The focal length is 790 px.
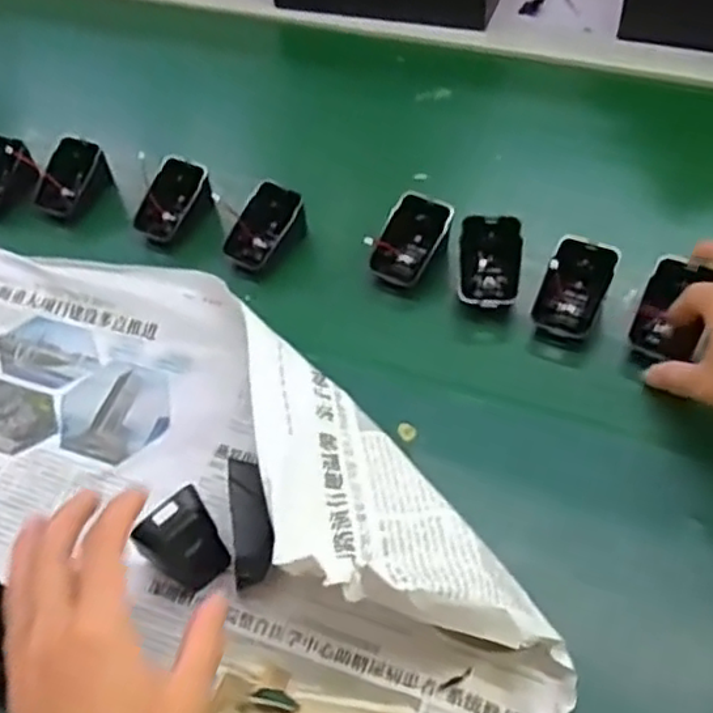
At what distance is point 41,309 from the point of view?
0.588 metres

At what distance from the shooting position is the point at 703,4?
700mm

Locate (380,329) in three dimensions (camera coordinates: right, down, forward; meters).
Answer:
(0.017, -0.020, 0.580)

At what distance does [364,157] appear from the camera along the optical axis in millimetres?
997

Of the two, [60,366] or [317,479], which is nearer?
[317,479]

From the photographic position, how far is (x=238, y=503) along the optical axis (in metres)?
0.452

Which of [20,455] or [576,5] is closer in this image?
[20,455]

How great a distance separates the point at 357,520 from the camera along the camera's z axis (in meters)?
0.414

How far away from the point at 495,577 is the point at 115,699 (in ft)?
0.629

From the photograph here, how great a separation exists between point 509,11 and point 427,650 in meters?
0.661

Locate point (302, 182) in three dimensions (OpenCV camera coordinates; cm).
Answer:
(-7.3, -23.7, 108.3)

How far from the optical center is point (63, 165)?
67.6 cm

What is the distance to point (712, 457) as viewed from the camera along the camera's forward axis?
18.69 inches

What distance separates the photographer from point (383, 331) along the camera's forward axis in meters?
0.578

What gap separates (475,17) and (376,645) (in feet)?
1.989

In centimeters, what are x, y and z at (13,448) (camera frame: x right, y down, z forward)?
(-22.9, 6.1, 53.1)

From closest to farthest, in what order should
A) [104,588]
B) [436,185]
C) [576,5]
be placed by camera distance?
[104,588]
[576,5]
[436,185]

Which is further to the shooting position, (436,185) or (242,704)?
(436,185)

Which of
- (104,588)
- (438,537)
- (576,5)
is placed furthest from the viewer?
(576,5)

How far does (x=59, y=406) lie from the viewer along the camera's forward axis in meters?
0.544

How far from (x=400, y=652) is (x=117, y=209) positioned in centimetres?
43.7

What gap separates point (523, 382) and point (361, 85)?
501 mm

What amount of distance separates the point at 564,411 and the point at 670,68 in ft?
1.362
